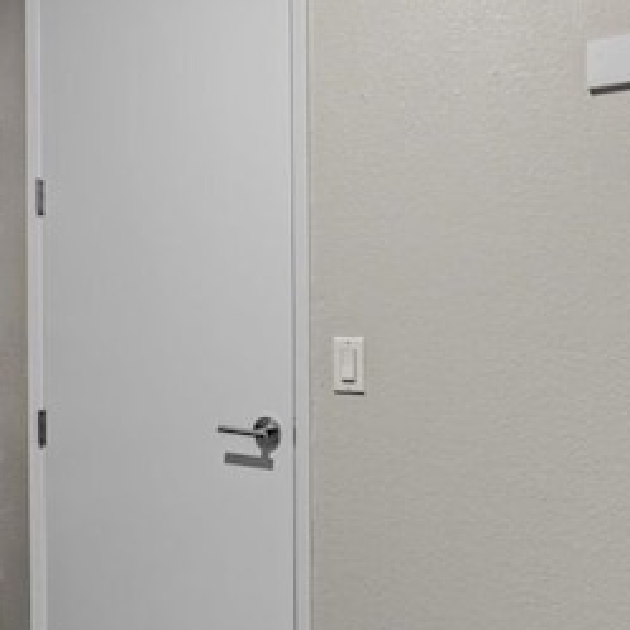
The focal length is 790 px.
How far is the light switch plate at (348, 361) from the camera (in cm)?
172.2
